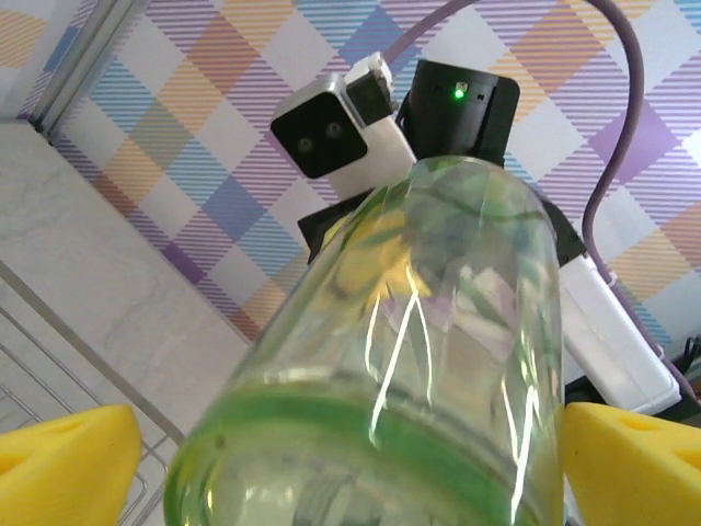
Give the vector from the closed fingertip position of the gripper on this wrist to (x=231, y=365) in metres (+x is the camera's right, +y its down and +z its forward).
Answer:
(-0.177, 0.123, 0.581)

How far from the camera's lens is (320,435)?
0.236 ft

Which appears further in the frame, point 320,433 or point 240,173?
point 240,173

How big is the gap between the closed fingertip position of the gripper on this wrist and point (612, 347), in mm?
338

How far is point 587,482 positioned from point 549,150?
2.130 ft

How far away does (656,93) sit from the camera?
58.8 centimetres

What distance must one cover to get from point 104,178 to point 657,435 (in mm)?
879

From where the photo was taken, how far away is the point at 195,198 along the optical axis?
2.502ft

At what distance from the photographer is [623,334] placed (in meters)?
0.343

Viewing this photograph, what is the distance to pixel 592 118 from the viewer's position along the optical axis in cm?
61.4

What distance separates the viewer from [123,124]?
74.2cm

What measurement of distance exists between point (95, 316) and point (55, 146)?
397mm

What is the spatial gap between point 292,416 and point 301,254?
2.275ft

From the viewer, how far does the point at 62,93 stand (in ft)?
2.330

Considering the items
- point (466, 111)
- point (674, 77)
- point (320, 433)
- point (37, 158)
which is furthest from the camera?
point (37, 158)

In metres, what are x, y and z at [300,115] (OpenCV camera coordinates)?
(-0.022, -0.074, 0.214)

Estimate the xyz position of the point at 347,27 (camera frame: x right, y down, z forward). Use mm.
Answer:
(5, -353, 638)

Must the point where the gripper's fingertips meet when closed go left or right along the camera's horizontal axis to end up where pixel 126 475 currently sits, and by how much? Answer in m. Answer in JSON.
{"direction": "left", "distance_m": 0.046}

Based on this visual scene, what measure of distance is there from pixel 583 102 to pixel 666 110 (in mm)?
109

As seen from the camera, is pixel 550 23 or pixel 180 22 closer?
pixel 550 23

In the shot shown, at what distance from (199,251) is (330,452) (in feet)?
2.524

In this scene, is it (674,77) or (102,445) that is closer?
(102,445)

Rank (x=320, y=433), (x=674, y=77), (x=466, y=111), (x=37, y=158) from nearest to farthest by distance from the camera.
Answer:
(x=320, y=433), (x=466, y=111), (x=674, y=77), (x=37, y=158)

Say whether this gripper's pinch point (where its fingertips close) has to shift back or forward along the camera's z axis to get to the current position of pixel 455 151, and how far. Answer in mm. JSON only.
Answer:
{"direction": "forward", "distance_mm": 189}

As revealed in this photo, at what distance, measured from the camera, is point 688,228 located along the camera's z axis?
0.637 metres

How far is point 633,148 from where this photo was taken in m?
0.616

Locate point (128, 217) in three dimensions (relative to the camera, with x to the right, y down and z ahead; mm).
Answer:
(-401, -87, 795)
